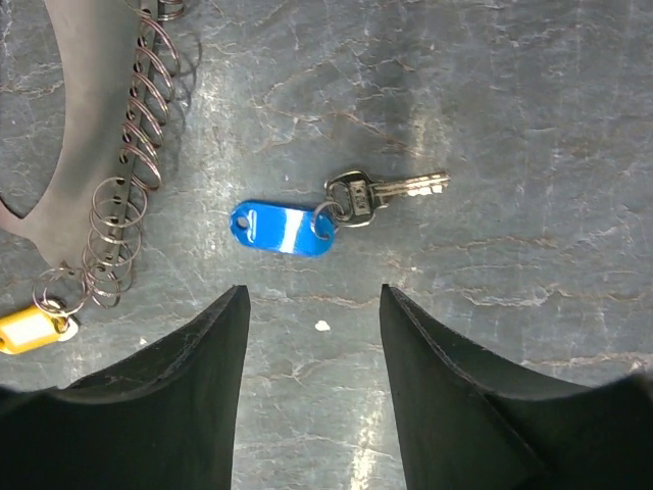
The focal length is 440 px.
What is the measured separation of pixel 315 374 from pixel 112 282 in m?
0.116

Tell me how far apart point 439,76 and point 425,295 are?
0.325ft

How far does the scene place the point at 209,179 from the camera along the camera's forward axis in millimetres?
197

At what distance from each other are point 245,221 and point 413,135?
0.275ft

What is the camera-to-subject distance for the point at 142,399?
0.061 metres

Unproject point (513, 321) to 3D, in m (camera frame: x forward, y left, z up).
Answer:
(0.215, -0.091, -0.037)

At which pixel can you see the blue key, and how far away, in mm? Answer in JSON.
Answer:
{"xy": [283, 228], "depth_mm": 199}

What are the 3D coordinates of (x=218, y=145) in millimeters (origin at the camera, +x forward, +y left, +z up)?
(191, 47, 43)

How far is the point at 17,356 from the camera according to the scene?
0.245m

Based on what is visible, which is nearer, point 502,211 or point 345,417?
point 502,211

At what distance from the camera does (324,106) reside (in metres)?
0.182

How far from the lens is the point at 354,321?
8.70 inches

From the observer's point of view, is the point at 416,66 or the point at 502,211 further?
the point at 502,211

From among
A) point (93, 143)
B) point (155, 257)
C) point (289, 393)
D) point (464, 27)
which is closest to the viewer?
point (464, 27)

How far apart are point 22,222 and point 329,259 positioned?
15.0cm

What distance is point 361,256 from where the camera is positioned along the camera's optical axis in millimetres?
207

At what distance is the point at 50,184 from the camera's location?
0.202 m

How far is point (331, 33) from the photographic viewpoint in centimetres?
17.1
